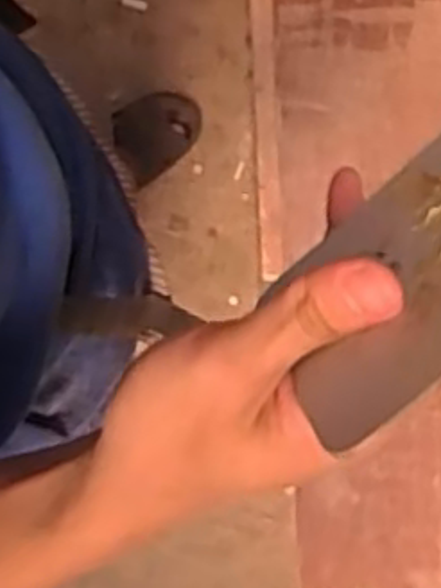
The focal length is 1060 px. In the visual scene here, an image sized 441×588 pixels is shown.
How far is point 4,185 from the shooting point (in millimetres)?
500

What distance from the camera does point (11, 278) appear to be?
0.513 metres

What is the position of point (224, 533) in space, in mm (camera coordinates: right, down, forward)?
(7, 334, 1475)

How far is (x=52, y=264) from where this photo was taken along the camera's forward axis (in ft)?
1.801

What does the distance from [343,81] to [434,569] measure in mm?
302

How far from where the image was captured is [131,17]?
1.621m

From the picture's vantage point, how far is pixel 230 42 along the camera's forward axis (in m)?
1.605

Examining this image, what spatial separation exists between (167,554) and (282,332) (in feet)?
4.037

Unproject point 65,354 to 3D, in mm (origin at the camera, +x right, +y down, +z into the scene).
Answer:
(-88, 35, 612)

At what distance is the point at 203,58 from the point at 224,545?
713 mm

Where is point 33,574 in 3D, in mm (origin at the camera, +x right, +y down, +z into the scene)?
(-62, 94, 355)

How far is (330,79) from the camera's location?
666 millimetres

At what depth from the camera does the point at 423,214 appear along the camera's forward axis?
1.078 ft

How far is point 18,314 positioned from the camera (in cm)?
52.6

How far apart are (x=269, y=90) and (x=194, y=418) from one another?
0.404 m

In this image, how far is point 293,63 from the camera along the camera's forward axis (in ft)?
2.204
